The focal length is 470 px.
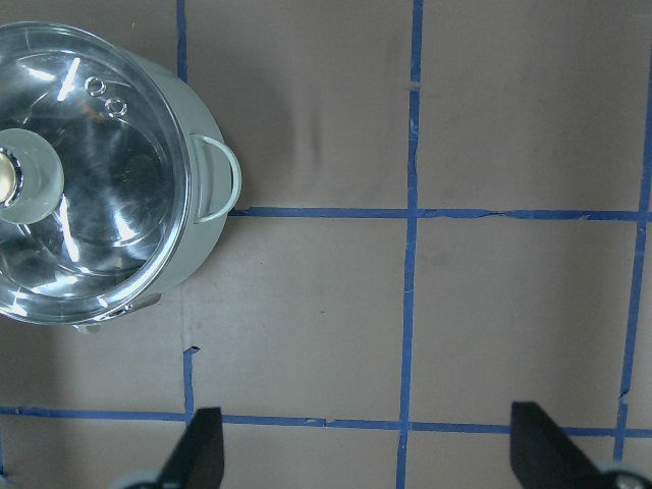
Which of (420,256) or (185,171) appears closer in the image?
(185,171)

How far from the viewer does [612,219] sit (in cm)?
48.7

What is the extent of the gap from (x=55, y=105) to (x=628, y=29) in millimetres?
563

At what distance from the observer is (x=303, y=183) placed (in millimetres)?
503

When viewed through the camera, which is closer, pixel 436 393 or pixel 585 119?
pixel 585 119

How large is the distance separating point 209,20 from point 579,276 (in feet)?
1.535

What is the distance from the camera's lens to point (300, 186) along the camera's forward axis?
503 mm

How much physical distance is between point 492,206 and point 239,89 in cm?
29.0

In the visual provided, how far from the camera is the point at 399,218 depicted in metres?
0.501

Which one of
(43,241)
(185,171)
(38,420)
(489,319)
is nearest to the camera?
(185,171)

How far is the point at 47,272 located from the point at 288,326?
0.796 ft

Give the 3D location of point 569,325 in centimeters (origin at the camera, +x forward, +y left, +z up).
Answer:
(50.5, -25.8, -8.6)

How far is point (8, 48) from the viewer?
0.378 m

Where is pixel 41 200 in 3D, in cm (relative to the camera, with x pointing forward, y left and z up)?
(35.3, 21.4, 3.3)

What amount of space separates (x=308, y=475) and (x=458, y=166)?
1.263ft

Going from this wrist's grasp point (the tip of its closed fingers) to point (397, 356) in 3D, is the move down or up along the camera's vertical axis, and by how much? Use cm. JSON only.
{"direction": "down", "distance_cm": 6.5}

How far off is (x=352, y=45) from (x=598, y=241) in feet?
1.065

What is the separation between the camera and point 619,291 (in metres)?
0.497

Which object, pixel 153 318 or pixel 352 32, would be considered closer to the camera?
pixel 352 32

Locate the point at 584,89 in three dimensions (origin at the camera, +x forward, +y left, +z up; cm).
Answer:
(47.3, -25.6, 15.6)

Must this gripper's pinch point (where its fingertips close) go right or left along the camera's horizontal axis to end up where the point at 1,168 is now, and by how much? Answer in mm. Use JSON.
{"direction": "left", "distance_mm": 235}

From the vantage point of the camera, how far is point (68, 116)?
1.513 feet

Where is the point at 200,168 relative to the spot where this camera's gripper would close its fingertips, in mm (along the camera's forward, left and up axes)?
(228, 117, 120)

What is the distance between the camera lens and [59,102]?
0.452 metres

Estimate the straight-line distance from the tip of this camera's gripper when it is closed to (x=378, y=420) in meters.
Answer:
0.399

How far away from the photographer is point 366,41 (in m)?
0.480

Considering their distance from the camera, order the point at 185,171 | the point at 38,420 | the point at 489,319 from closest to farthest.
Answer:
1. the point at 185,171
2. the point at 489,319
3. the point at 38,420
